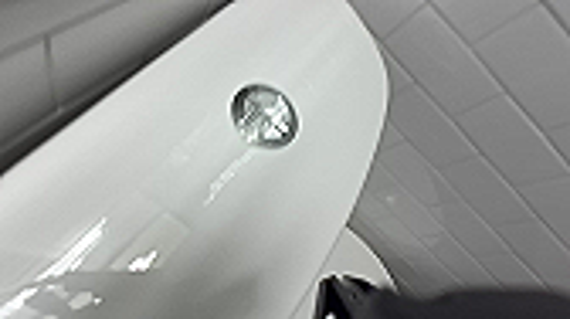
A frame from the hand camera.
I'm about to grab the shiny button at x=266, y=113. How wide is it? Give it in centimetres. Around 5.4 cm
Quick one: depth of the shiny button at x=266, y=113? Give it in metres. Around 0.243 m
